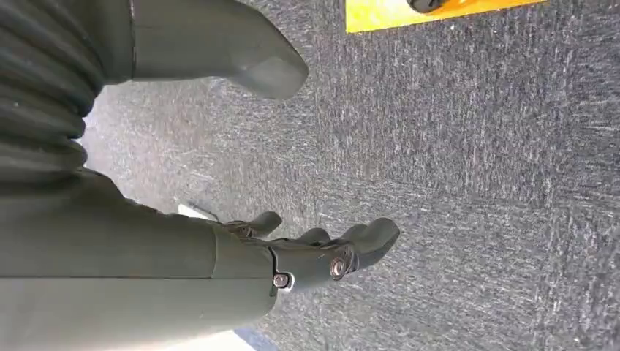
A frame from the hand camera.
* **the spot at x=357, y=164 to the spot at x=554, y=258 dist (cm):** 40.1
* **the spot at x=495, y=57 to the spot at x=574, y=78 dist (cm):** 11.1
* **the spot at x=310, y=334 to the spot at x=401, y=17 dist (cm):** 92.8
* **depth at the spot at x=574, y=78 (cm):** 44.5
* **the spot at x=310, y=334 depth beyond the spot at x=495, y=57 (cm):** 51.0
